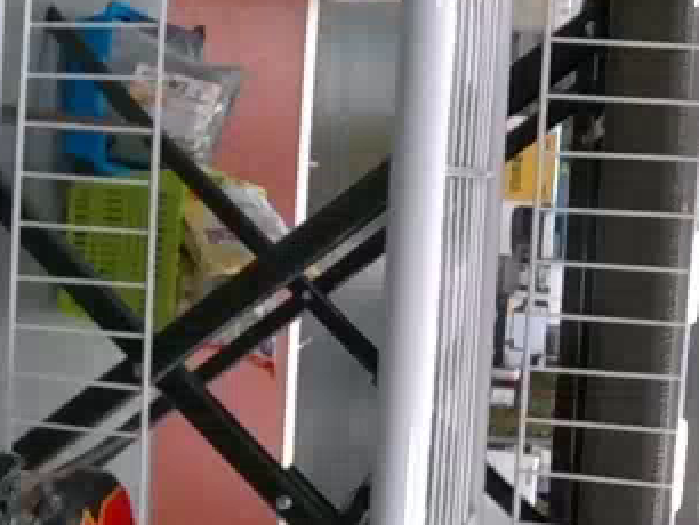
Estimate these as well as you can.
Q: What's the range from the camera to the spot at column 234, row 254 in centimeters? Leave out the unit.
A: 123.0
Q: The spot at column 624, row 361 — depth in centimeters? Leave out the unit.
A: 44.5
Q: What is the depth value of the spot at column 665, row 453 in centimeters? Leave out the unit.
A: 43.5
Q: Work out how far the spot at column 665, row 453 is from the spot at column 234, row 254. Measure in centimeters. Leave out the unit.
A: 86.0
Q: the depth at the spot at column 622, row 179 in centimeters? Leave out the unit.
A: 44.4
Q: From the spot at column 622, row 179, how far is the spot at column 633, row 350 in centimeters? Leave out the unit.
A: 8.5
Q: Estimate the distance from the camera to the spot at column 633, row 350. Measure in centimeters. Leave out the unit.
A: 44.1
